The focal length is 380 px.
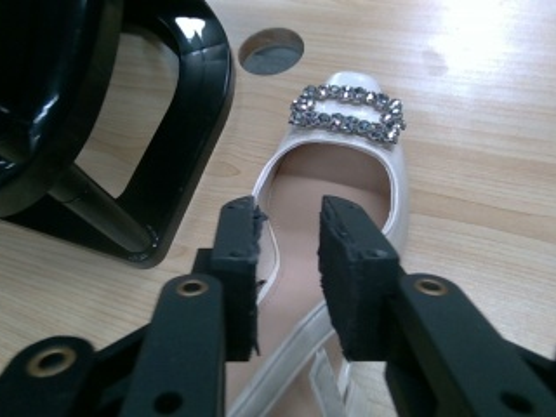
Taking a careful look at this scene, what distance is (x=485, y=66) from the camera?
24.9cm

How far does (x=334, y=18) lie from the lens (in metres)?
0.288

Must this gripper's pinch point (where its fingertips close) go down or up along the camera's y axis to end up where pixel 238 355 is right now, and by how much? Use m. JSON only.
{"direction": "down", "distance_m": 0.025}

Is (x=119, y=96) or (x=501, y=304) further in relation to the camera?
(x=119, y=96)

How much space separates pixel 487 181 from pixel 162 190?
18.6 cm

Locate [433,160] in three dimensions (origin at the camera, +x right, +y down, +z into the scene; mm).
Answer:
(90, -28, 224)

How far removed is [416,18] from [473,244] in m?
0.174

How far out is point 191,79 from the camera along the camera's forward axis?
26.5 cm

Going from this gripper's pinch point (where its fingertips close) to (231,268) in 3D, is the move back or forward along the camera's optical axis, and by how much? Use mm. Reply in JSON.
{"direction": "back", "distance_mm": 37}

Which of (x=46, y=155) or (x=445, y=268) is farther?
(x=445, y=268)

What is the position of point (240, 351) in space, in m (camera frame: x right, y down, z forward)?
(-0.008, 0.031, 0.080)

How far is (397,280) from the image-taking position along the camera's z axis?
76mm

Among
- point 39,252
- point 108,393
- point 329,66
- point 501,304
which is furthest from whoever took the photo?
point 329,66

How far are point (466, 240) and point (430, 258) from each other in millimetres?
21

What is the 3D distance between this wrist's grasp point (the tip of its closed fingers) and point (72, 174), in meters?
0.092

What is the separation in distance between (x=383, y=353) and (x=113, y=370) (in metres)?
0.053

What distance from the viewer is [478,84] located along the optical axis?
243 millimetres

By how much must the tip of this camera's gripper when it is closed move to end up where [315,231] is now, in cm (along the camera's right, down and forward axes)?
(1.7, 0.6, 9.6)

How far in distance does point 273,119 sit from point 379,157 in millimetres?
98

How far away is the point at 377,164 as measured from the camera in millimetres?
188

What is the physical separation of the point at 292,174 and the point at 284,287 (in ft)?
0.202

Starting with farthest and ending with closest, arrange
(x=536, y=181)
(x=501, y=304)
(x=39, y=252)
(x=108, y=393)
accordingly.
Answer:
(x=39, y=252) > (x=536, y=181) > (x=501, y=304) > (x=108, y=393)

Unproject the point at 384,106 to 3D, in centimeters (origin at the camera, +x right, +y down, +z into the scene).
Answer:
(5.3, -5.1, 19.2)

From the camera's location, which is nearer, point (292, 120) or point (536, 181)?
point (292, 120)

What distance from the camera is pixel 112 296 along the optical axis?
21.3 centimetres

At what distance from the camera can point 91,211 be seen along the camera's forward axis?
0.163 meters

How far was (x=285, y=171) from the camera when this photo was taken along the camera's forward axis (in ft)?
0.688
